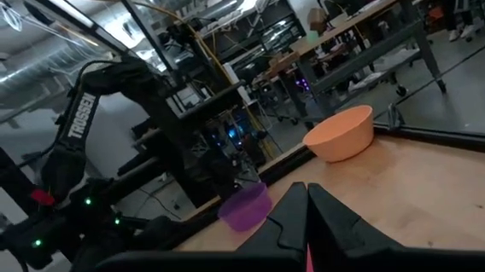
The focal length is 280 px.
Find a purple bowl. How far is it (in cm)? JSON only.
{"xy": [243, 211], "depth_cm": 54.7}
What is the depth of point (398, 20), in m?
2.550
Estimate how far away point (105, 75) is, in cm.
54.3
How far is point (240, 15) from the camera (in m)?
4.265
